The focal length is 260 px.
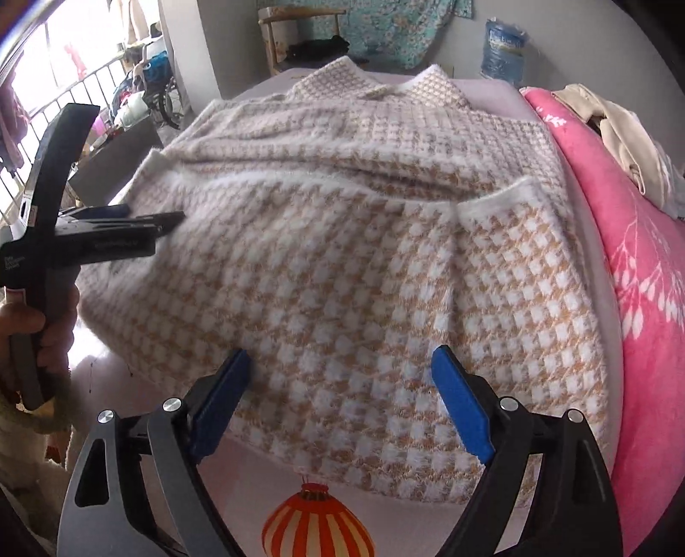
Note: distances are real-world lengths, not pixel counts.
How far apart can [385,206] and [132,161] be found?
4.776 feet

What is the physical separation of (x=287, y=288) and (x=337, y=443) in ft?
0.248

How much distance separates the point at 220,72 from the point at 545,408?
178.8 cm

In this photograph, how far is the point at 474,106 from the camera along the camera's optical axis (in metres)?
0.316

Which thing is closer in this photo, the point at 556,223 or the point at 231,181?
the point at 556,223

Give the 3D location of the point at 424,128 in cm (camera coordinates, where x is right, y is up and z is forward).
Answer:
(7.4, 13.6, 19.4)

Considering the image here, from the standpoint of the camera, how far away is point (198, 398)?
0.072 metres

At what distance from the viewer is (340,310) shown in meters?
0.128

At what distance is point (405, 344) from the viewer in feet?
0.398

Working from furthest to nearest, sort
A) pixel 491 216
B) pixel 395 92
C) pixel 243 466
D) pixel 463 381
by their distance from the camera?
pixel 395 92
pixel 491 216
pixel 243 466
pixel 463 381

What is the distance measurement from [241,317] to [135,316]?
75 mm

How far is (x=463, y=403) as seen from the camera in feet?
0.256

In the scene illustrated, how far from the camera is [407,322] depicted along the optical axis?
127 millimetres

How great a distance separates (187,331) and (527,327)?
0.600ft

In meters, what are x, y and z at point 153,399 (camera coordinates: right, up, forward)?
(-0.125, -0.077, 0.132)

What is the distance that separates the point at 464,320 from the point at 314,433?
0.092 metres

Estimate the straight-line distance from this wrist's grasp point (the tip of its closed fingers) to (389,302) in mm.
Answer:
37

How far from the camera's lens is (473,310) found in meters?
0.129

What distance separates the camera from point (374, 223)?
15.5 centimetres

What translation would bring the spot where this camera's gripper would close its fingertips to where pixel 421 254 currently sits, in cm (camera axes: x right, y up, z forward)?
(4.5, 5.3, 1.5)

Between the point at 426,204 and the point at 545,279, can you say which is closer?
the point at 545,279

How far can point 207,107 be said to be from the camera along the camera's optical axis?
0.983ft

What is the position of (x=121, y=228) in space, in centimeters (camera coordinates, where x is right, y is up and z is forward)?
(-13.3, 3.4, 11.7)

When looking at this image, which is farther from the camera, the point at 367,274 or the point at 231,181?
the point at 231,181

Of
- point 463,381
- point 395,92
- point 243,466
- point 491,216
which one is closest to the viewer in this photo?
point 463,381

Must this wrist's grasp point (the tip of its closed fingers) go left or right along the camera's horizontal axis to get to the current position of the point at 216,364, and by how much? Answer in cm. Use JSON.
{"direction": "left", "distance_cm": 5.9}

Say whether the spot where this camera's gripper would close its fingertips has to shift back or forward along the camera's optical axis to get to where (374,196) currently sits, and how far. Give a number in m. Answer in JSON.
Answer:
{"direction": "forward", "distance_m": 0.031}
